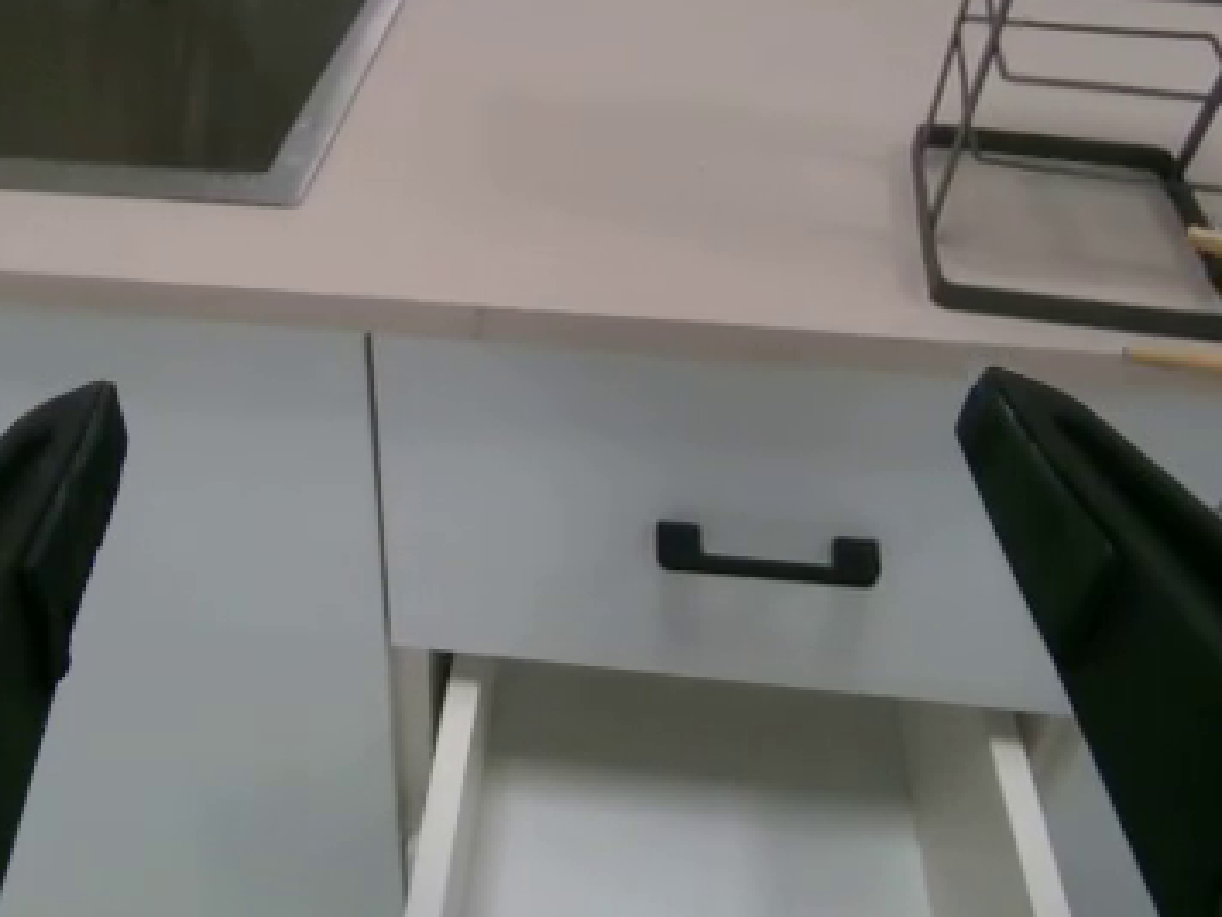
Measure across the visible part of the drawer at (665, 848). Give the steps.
Actual size ≈ 31.9 cm
Endpoints: (417, 848), (1048, 848)
Size in the image = 1048 - 417 = 631 px
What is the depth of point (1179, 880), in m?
0.093
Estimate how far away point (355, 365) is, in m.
0.474
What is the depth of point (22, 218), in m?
0.480
